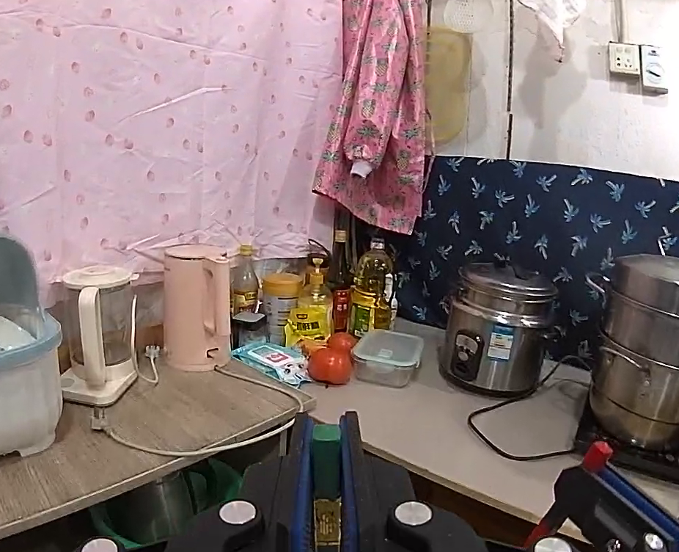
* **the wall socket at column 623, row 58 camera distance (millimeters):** 925
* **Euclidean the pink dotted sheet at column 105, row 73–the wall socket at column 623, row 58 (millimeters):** 1232
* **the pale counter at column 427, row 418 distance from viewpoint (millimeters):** 836
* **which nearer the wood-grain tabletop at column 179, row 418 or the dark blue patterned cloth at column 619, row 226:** wood-grain tabletop
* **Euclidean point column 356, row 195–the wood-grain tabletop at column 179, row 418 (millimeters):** 786
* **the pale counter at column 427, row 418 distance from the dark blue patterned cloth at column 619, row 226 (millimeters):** 657
